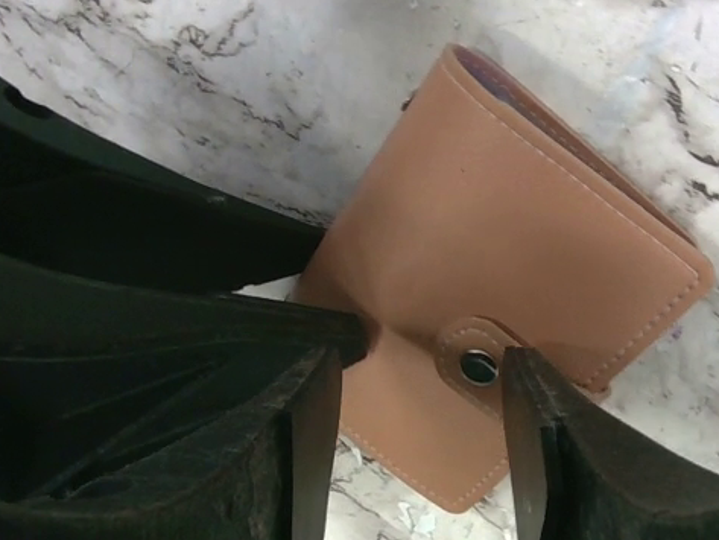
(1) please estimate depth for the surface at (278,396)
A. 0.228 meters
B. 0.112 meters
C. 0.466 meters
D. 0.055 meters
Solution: B
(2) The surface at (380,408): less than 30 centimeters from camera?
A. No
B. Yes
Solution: B
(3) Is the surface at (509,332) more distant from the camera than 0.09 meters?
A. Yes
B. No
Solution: A
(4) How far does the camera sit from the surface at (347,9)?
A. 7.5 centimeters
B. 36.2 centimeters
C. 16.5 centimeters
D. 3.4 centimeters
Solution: C
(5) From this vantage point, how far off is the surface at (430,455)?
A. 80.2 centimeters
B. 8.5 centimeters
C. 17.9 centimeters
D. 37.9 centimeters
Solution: C
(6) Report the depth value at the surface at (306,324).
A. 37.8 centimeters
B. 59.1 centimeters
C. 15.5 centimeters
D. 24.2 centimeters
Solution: C
